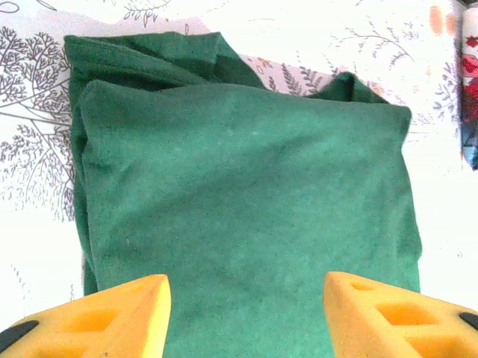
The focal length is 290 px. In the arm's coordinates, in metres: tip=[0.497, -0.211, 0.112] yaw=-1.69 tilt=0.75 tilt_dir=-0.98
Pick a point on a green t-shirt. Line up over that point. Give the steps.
Green t-shirt: at (246, 172)
Going straight down, the gripper lands at: (174, 250)
Error right in the image ~ 0.042 m
Error up in the image ~ 0.039 m
Image right, in the arm's axes = (cos(yaw), sin(yaw)) = (cos(-1.69), sin(-1.69)) = (-0.119, -0.993)
Image up, in the arm's axes = (-sin(yaw), cos(yaw)) = (0.993, -0.119)
Move = error right * image right + error up * image up = 0.042 * (-0.119, -0.993) + 0.039 * (0.993, -0.119) = (0.034, -0.046) m
Target = tip + move = (0.497, -0.211) + (0.034, -0.046) = (0.531, -0.257) m
Distance to move = sqrt(0.034**2 + (-0.046)**2) = 0.057 m
Lined up before the move (within 0.02 m)? 0.057 >= 0.02, so no
